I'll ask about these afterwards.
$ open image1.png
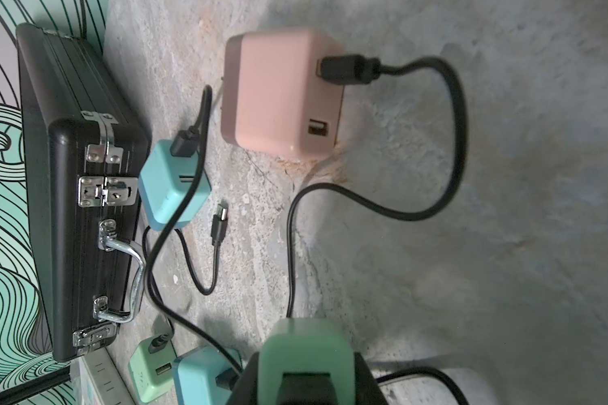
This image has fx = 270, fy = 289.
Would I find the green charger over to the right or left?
left

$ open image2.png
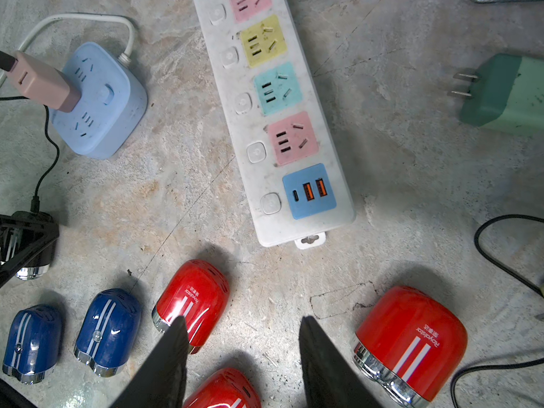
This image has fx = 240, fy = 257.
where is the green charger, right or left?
right

